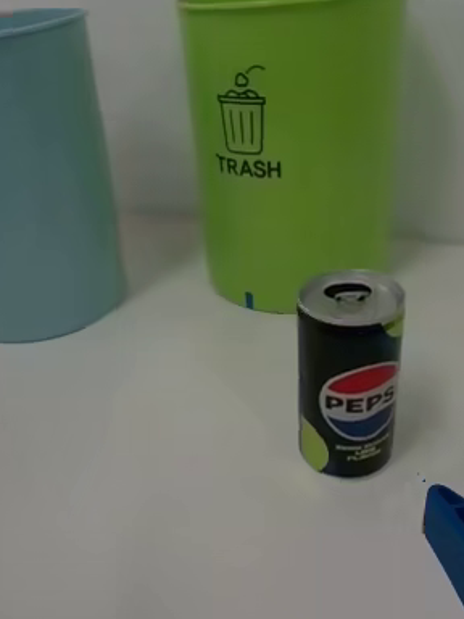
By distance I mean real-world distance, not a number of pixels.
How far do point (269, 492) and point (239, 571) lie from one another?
0.053 metres

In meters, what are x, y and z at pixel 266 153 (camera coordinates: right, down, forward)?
(0.023, -0.105, 0.434)

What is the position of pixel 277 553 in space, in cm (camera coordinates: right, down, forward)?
(2.2, 12.0, 30.7)

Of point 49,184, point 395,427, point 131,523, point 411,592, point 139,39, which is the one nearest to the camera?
point 411,592

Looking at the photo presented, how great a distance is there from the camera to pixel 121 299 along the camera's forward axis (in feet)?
1.747

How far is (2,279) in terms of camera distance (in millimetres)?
459

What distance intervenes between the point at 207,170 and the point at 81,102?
10.2 cm

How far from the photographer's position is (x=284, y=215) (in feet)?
1.499

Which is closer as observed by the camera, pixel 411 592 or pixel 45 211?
pixel 411 592

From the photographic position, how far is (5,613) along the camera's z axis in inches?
11.19

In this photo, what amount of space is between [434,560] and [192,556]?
0.115 meters

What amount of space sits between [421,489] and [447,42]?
349 mm

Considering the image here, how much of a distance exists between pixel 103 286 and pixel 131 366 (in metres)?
0.087

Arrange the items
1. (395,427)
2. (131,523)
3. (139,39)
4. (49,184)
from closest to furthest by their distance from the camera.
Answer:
(131,523), (395,427), (49,184), (139,39)

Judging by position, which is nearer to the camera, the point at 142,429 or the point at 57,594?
the point at 57,594

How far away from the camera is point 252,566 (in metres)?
0.302

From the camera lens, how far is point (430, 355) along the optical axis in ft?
1.452

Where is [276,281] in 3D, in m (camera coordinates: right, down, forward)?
(0.033, -0.021, 0.487)

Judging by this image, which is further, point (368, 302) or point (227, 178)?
point (227, 178)

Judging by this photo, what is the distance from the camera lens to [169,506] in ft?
1.106

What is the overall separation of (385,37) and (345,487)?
277 mm

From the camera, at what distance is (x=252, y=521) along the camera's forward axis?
0.326m

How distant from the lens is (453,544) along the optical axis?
0.128 meters
